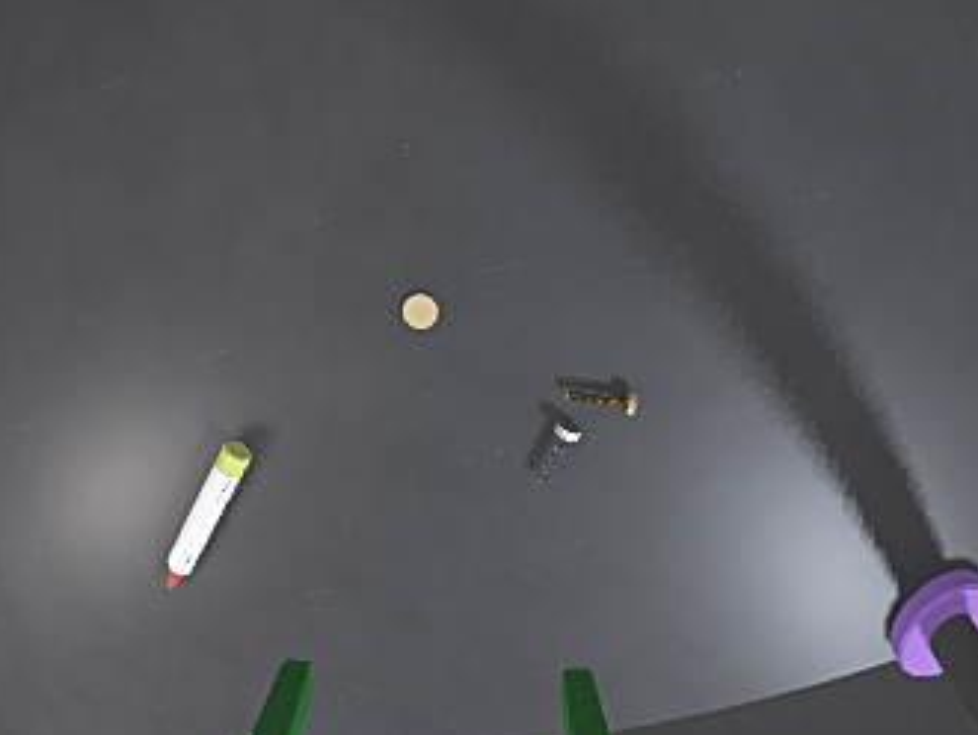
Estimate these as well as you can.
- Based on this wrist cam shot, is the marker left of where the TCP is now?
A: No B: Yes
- B
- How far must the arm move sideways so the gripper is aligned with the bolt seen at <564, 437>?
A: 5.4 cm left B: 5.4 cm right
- B
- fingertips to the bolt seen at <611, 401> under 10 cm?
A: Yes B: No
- B
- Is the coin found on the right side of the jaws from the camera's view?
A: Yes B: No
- B
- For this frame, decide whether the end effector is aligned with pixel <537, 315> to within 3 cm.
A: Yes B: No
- B
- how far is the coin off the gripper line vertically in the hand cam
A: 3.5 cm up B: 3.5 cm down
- A
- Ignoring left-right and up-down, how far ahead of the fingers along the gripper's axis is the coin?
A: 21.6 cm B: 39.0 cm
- A
